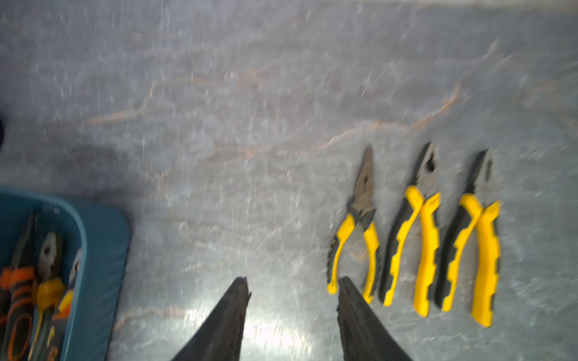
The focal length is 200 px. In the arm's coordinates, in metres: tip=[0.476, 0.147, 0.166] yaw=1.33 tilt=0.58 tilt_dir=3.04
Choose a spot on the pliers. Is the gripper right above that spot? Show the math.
Pliers: pixel (360, 208)
Where the gripper would land: (303, 234)
Error right in the image ~ 0.067 m
Error up in the image ~ 0.030 m
Image right, in the arm's axes = (cos(yaw), sin(yaw)) = (cos(1.33), sin(1.33)) = (0.238, 0.971)
Image up, in the arm's axes = (-sin(yaw), cos(yaw)) = (-0.971, 0.238)
Move = error right * image right + error up * image up = 0.067 * (0.238, 0.971) + 0.030 * (-0.971, 0.238) = (-0.013, 0.072) m
New position = tip + move = (0.476, 0.147) + (-0.013, 0.072) = (0.463, 0.219) m
Distance to move = sqrt((-0.013)**2 + 0.072**2) = 0.073 m
Lined up (within 0.02 m)? 0.073 >= 0.02, so no
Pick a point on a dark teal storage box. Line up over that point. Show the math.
Dark teal storage box: pixel (93, 226)
Where the gripper would land: (303, 234)
Error right in the image ~ -0.220 m
Error up in the image ~ 0.012 m
Image right, in the arm's axes = (cos(yaw), sin(yaw)) = (cos(1.33), sin(1.33)) = (0.238, 0.971)
Image up, in the arm's axes = (-sin(yaw), cos(yaw)) = (-0.971, 0.238)
Move = error right * image right + error up * image up = -0.220 * (0.238, 0.971) + 0.012 * (-0.971, 0.238) = (-0.064, -0.211) m
New position = tip + move = (0.476, 0.147) + (-0.064, -0.211) = (0.412, -0.064) m
Distance to move = sqrt((-0.064)**2 + (-0.211)**2) = 0.220 m
Lined up before moving (within 0.02 m)? 0.220 >= 0.02, so no
